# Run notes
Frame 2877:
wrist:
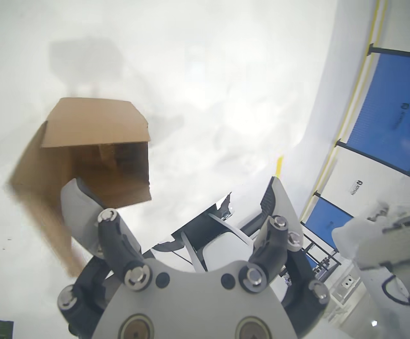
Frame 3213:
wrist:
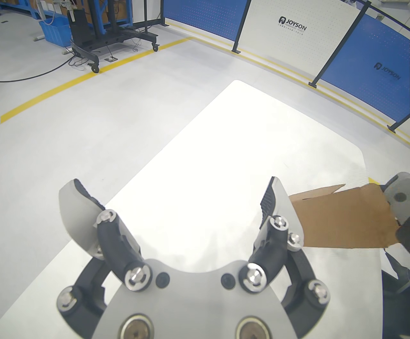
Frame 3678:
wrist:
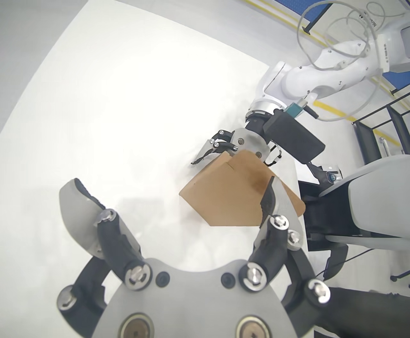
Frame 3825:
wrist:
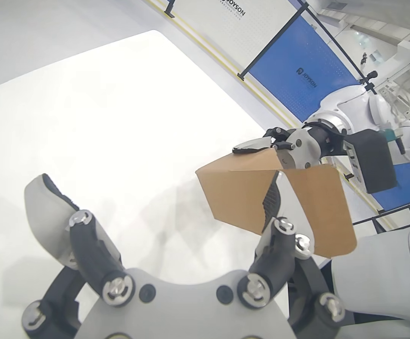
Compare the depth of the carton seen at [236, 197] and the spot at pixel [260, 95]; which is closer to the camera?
The carton seen at [236, 197] is closest.

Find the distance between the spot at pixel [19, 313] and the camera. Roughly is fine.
Depth: 13 cm.

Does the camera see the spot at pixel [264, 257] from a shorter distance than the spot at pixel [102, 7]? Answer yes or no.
Yes

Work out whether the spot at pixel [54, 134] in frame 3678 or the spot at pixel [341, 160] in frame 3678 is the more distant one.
The spot at pixel [341, 160] in frame 3678 is further away.

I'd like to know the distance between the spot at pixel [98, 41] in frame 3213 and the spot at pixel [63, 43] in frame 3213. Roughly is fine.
About 57 cm.

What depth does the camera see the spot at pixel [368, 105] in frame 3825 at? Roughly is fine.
The spot at pixel [368, 105] in frame 3825 sits about 31 cm away.

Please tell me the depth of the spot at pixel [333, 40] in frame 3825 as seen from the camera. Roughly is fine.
229 cm.

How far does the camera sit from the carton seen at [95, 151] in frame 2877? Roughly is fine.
Looks like 19 cm.

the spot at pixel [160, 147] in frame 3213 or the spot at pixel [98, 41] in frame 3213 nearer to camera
The spot at pixel [160, 147] in frame 3213 is nearer.

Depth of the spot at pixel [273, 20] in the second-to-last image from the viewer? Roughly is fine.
Maybe 202 cm.

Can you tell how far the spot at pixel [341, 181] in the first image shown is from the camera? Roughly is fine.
Around 288 cm.

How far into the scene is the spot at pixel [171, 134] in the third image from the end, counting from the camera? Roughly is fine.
Depth: 125 cm.

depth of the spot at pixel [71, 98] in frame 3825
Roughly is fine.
It's roughly 25 cm from the lens.

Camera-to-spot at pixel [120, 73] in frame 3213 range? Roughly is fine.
Close to 162 cm.

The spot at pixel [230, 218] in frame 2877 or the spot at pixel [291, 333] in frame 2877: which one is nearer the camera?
Going with the spot at pixel [291, 333] in frame 2877.

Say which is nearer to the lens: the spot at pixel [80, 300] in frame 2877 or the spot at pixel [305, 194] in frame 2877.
It looks like the spot at pixel [80, 300] in frame 2877 is nearer.

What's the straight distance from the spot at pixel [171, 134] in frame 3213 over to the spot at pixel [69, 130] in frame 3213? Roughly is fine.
Estimated: 76 cm.

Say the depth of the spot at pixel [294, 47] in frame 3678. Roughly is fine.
It's 195 cm away.

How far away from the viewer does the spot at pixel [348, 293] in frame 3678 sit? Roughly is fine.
Looks like 48 cm.

